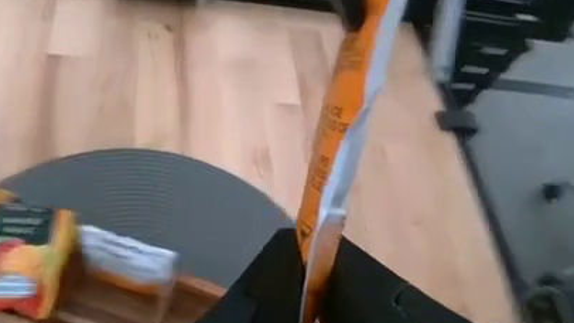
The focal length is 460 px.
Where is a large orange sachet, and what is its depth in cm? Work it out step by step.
Location: (19, 237)
Opposite edges: (5, 308), (19, 205)
Size in pixels = √((19 − 5)² + (308 − 205)²) = 104 px
Physical size ≈ 7.1 cm
Distance = focal length × physical size / size in pixels = 460 × 7.1 / 104 = 31.4 cm
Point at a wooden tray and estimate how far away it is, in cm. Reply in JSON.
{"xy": [103, 312], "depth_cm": 36.0}
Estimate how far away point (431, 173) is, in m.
0.530
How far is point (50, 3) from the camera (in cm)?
51.7
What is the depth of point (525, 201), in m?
1.676
